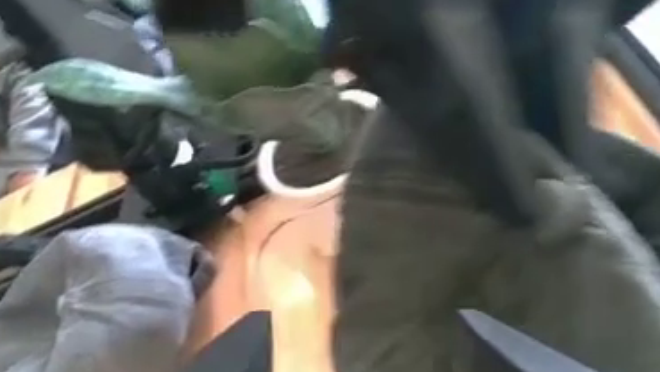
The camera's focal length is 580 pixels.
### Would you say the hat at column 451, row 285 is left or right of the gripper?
right

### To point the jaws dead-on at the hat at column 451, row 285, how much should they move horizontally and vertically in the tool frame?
right 3.2 cm and down 2.2 cm

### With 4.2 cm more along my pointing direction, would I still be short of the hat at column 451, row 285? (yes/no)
yes

